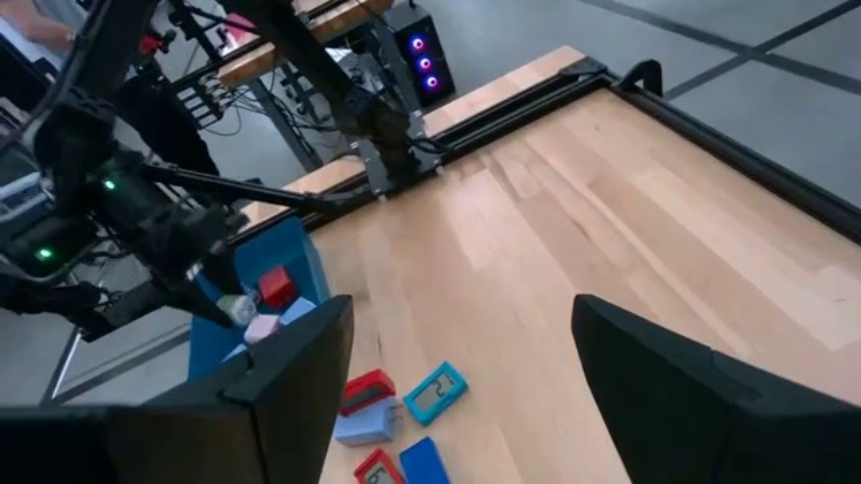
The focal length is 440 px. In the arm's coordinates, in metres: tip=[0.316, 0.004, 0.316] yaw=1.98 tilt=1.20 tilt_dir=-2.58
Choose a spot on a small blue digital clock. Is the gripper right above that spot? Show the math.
Small blue digital clock: at (444, 385)
Where the gripper would land: below the image
Offset right in the image: about -0.120 m
Offset up in the image: about 0.161 m
Image right, in the arm's axes = (cos(yaw), sin(yaw)) = (cos(1.98), sin(1.98)) = (-0.398, 0.917)
Image up, in the arm's axes = (-sin(yaw), cos(yaw)) = (-0.917, -0.398)
Move = offset right * image right + offset up * image up = -0.120 * (-0.398, 0.917) + 0.161 * (-0.917, -0.398) = (-0.100, -0.174) m
New position = tip + move = (0.316, 0.004) + (-0.100, -0.174) = (0.216, -0.170) m
Distance to move = sqrt((-0.100)^2 + (-0.174)^2) = 0.201 m
Lined up (within 0.02 m)? 0.201 >= 0.02, so no
